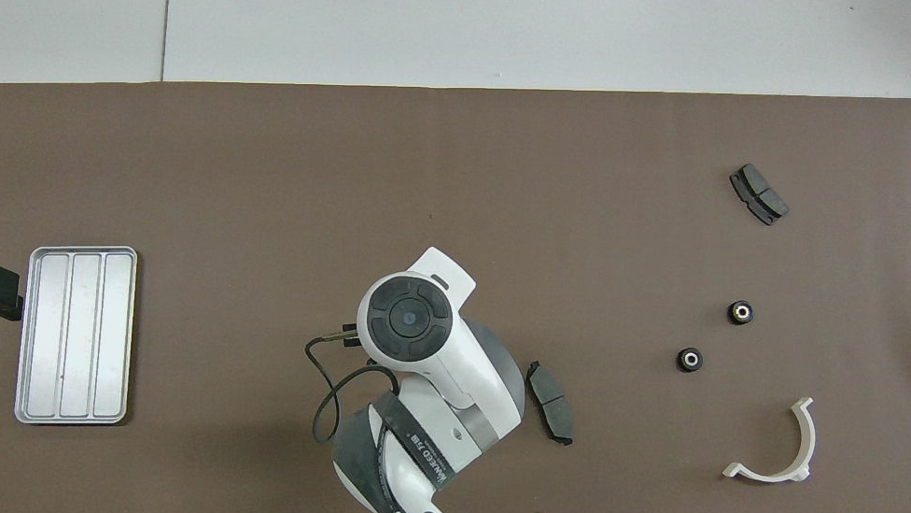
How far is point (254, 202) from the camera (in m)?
0.898
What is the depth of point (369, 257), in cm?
89.5
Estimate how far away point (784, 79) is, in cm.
93.7
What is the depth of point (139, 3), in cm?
94.9
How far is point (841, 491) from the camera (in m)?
0.856
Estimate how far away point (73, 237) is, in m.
0.893
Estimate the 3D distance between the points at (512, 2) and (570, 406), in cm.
60.8
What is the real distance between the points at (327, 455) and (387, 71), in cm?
55.8
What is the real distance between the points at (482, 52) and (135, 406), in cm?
70.0
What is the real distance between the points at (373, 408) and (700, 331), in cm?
53.9
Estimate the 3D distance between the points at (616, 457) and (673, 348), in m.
0.171
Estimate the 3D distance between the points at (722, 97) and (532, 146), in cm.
28.9
